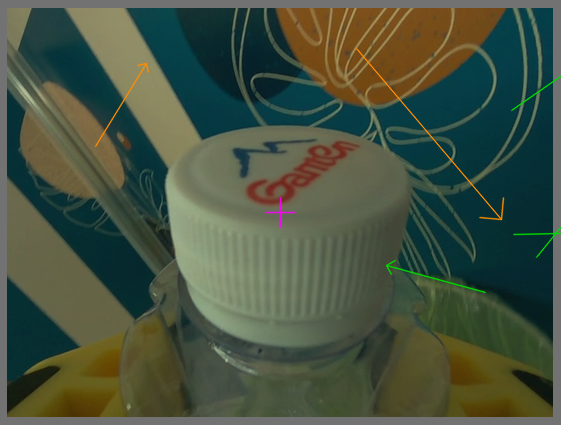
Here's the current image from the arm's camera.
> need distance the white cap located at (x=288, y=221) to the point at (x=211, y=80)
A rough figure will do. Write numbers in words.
thirty-three centimetres
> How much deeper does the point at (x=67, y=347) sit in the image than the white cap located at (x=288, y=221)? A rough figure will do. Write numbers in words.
sixty centimetres
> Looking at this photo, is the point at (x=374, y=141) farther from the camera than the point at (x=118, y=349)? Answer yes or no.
yes
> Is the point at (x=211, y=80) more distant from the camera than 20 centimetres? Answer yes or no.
yes
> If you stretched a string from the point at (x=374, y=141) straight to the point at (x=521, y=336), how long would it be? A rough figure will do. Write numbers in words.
nineteen centimetres
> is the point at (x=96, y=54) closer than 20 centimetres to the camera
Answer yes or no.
no
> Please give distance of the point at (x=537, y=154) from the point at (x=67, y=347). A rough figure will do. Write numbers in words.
eighty-one centimetres
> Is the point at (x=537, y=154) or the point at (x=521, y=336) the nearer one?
the point at (x=537, y=154)
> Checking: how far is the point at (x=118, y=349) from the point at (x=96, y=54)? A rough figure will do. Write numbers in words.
fifty-one centimetres
